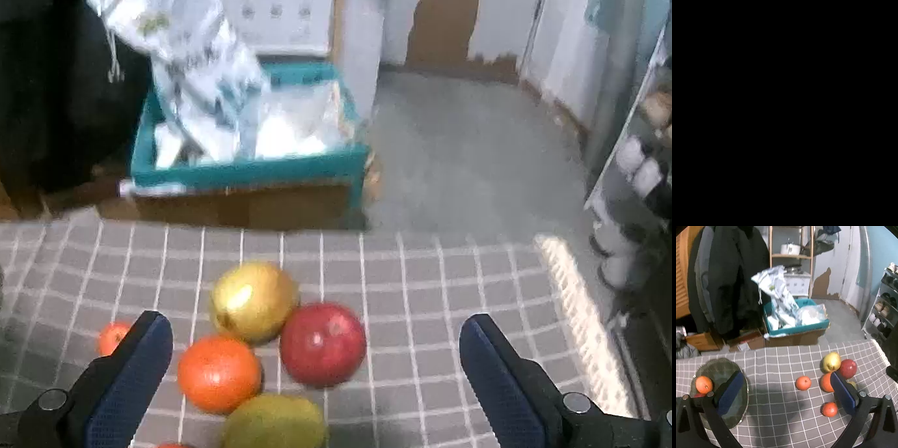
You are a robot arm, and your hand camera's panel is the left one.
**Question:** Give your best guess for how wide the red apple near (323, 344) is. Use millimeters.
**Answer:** 69

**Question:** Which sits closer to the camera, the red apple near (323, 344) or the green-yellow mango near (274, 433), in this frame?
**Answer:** green-yellow mango

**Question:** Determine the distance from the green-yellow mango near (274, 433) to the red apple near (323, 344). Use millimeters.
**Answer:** 79

